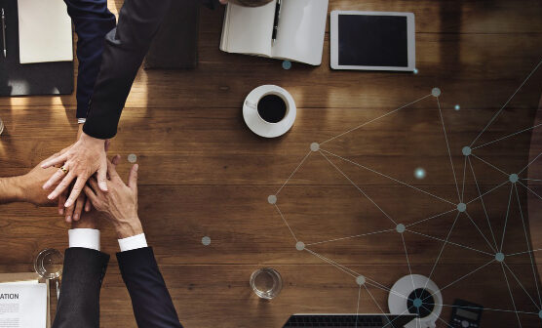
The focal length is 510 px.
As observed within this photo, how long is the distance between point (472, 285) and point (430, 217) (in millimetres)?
229

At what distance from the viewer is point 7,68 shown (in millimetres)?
1502

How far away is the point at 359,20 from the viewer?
1.50 metres

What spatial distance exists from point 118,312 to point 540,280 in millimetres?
1213

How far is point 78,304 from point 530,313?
1.25 m

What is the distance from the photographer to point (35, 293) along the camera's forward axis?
1.42m

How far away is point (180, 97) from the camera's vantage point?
1498 millimetres

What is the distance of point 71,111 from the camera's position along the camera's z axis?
4.92 ft

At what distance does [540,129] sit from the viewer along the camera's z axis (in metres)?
1.47

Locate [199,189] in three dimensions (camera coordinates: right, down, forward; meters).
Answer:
(-0.21, 0.08, 1.47)

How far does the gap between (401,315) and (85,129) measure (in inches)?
40.0

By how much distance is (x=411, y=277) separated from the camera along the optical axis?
1.43 metres

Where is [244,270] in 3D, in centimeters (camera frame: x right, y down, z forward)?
(-8, 31, 146)

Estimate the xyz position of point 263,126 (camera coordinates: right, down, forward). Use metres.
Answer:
(-0.02, -0.11, 1.45)

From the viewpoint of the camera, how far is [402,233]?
1455 mm

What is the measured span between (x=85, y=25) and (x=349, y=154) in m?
0.83

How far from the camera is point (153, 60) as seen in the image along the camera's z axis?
1.49 metres

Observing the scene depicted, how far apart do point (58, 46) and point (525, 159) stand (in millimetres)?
1402
